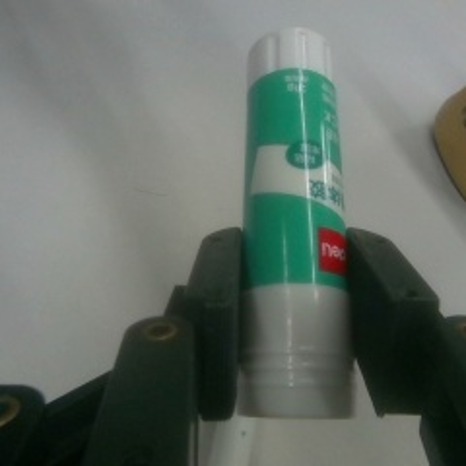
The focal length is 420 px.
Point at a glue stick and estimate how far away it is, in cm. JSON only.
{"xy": [298, 356], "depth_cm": 7.2}
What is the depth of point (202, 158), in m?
0.201
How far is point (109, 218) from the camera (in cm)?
17.2
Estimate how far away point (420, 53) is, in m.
0.312
